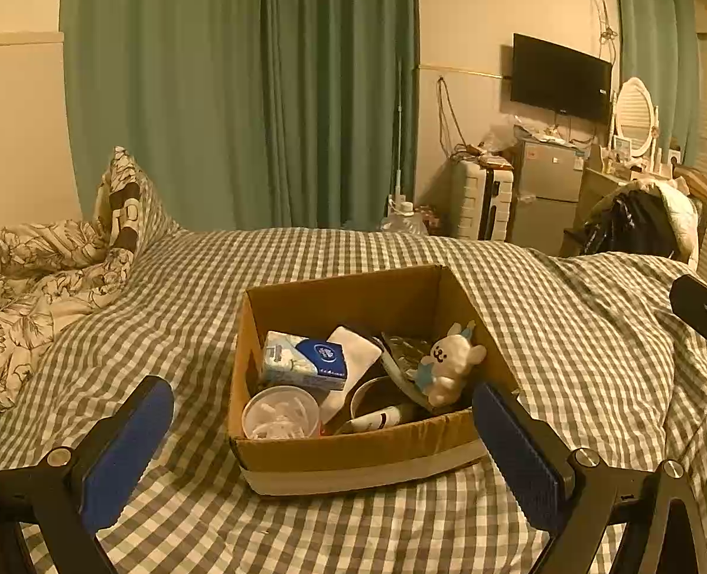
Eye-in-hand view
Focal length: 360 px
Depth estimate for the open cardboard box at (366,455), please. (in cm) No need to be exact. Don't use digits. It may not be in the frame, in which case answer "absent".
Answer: Twenty-four centimetres.
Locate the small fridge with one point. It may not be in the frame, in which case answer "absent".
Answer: (546,192)
